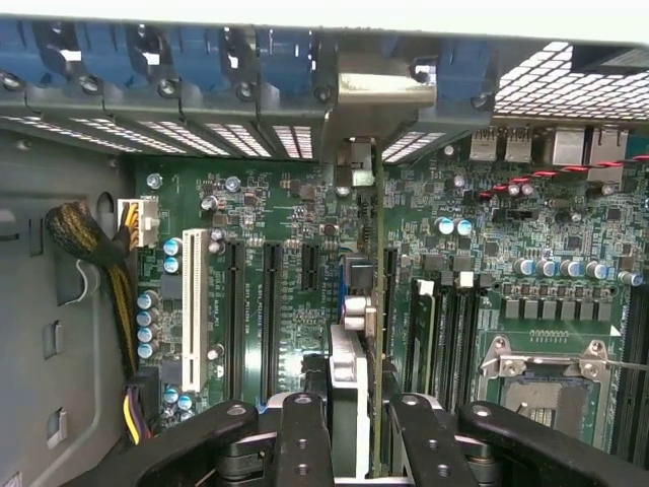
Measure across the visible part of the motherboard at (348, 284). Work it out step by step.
Physical span ~ 27.5 cm
Edges: (138, 274), (629, 298)
Span in pixels = sqrt((629 - 138)**2 + (298 - 274)**2) = 492 px
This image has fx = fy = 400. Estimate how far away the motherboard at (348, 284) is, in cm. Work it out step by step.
Depth = focal length * physical span / span in pixels = 400 * 27.5 / 492 = 22.4 cm
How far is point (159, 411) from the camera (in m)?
0.220
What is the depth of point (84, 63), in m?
0.091
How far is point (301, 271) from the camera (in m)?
0.216
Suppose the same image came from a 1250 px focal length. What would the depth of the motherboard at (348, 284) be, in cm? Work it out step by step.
Depth = focal length * physical span / span in pixels = 1250 * 27.5 / 492 = 69.9 cm
